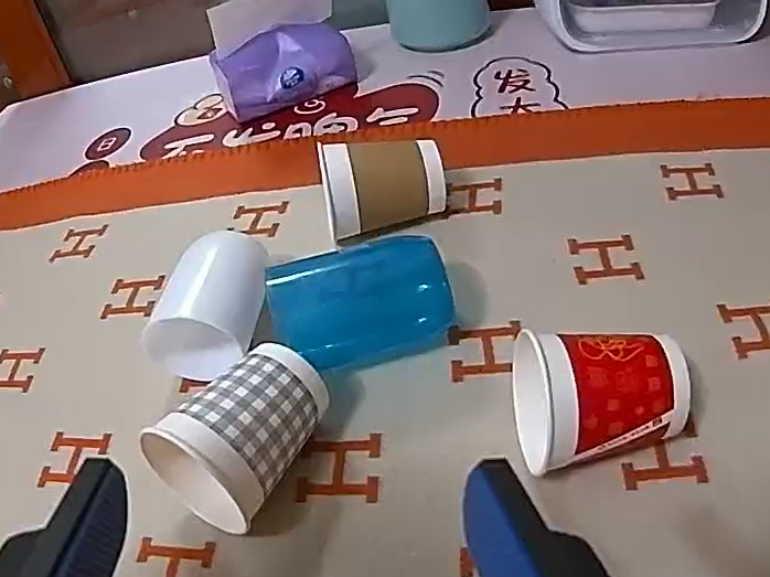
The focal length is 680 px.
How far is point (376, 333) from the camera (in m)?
0.376
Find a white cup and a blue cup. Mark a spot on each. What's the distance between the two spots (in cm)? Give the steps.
White cup: pixel (196, 333), depth ≈ 39.6 cm
Blue cup: pixel (362, 303), depth ≈ 37.2 cm
Gap across the image ≈ 9.7 cm
Depth gap = 39.6 − 37.2 = 2.4 cm
Distance = √(gap across the image² + depth gap²) = √(9.7² + 2.4²) = 10.0 cm
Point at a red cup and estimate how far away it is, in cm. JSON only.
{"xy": [596, 393], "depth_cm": 27.6}
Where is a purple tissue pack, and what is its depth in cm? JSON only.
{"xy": [289, 64], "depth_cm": 64.3}
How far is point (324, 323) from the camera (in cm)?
37.3
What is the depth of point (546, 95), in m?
0.567
